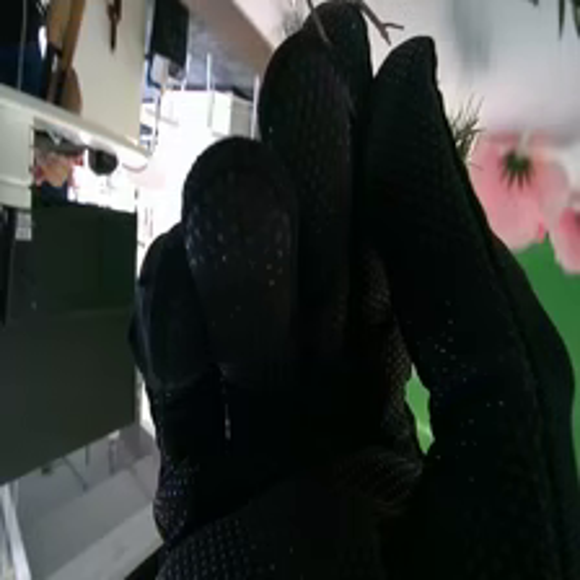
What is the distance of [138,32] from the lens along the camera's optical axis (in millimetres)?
1860

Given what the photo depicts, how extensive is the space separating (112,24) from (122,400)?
1532 millimetres

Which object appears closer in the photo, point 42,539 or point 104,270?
point 104,270

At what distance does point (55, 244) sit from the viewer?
2.178 feet

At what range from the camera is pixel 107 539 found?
107.87 inches

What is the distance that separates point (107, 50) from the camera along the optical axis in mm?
1734

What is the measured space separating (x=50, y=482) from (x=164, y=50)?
327.6 centimetres

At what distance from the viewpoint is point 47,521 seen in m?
2.93

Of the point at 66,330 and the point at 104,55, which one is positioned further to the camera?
the point at 104,55

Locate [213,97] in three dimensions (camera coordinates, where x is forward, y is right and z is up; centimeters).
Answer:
(292.4, -79.3, 107.6)

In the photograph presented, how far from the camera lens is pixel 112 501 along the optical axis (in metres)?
3.09

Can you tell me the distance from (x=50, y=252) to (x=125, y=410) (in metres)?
0.30

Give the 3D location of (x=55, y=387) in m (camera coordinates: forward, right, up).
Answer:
(0.680, -0.556, -0.131)

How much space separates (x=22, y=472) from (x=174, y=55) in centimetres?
160.8

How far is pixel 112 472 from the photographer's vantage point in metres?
3.40

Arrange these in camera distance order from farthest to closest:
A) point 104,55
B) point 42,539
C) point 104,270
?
point 42,539 > point 104,55 > point 104,270

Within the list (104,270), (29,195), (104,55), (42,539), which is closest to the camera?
(29,195)

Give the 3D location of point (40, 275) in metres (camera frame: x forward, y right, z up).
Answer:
(0.642, -0.560, 0.015)

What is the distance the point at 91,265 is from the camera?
2.391ft

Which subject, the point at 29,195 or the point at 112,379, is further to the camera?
the point at 112,379

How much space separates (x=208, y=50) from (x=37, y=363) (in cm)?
216.5

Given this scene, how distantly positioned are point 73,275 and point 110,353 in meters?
0.14

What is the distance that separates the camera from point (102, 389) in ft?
2.51
